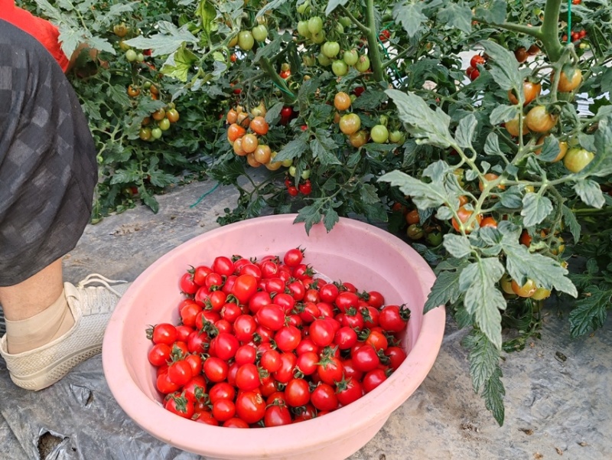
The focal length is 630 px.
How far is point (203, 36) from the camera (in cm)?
68.1
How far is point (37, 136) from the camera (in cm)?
76.4
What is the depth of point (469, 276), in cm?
52.4
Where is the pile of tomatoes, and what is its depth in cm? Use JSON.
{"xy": [273, 342], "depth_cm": 74.8}
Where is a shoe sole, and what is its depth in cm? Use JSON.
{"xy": [54, 370], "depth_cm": 83.8}
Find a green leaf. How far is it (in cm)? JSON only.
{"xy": [484, 295], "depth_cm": 51.3}
